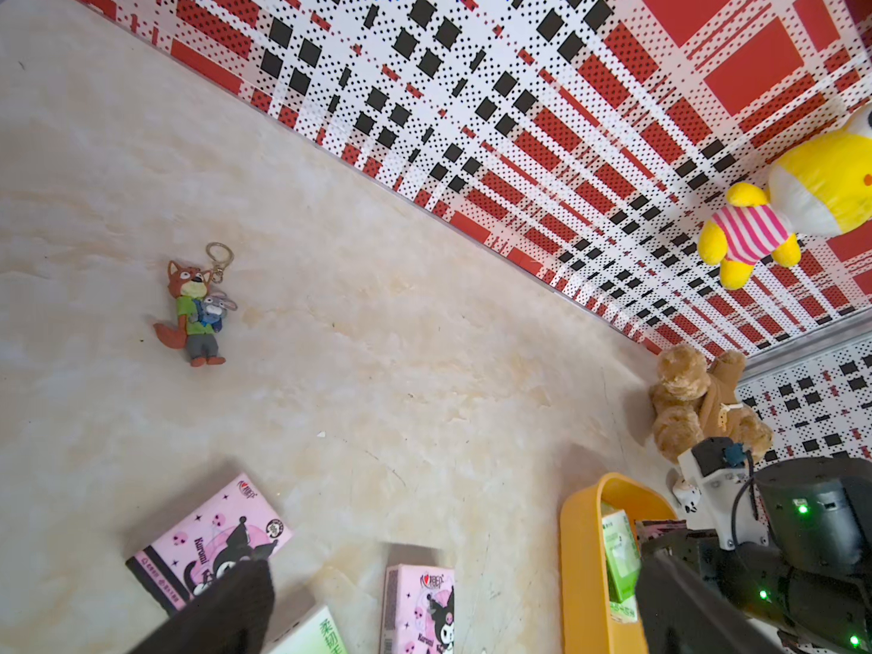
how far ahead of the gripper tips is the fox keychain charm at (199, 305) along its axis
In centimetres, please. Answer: About 22.2 cm
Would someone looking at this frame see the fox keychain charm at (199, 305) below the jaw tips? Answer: No
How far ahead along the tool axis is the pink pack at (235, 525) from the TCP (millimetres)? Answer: About 117 mm
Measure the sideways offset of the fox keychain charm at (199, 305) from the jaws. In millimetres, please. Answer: 191 mm left
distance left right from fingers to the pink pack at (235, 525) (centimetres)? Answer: 13.7 cm left
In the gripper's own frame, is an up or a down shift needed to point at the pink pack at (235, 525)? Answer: Down
